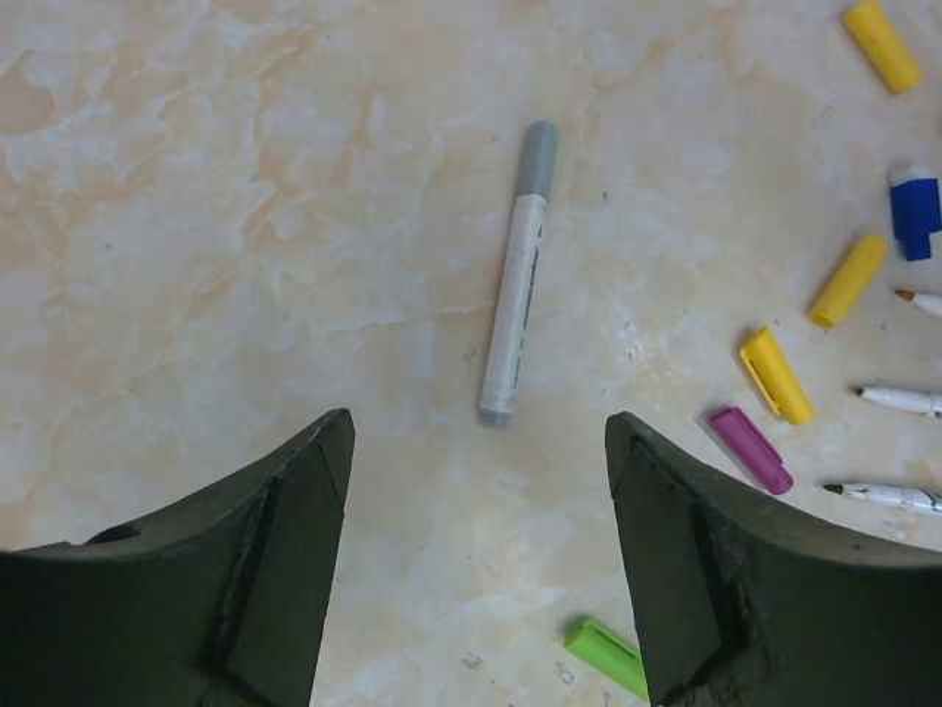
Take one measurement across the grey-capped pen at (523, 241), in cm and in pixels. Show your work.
True size ~ 12.4 cm
Edge pixels: (493, 424), (543, 121)
Apparent size = sqrt((543 - 493)**2 + (424 - 121)**2) = 307 px
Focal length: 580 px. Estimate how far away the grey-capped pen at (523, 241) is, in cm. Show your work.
Distance from the camera = focal length * true size / apparent size = 580 * 12.4 / 307 = 23.4 cm
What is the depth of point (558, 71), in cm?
23.9
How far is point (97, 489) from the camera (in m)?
0.218
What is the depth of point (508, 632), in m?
0.230
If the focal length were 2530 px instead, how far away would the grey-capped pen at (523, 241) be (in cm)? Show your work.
Distance from the camera = focal length * true size / apparent size = 2530 * 12.4 / 307 = 102.2 cm
